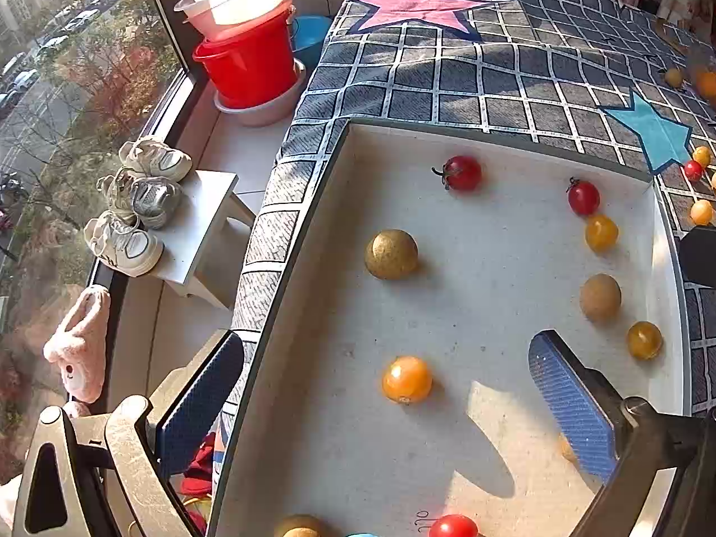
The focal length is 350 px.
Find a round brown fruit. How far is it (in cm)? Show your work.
Position in the image: (392, 255)
Endpoints: (364, 254), (417, 254)
Apparent size = 417 - 364 = 53 px
Physical size ~ 2.7 cm
Distance = focal length * physical size / apparent size = 350 * 2.7 / 53 = 17.8 cm
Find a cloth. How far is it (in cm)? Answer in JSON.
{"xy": [557, 54], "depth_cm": 29.7}
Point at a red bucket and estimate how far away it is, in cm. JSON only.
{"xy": [249, 67], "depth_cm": 91.0}
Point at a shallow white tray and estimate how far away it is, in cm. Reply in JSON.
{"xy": [320, 445], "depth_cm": 13.9}
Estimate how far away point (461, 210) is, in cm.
20.8
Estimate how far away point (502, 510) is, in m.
0.12
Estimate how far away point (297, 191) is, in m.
0.22
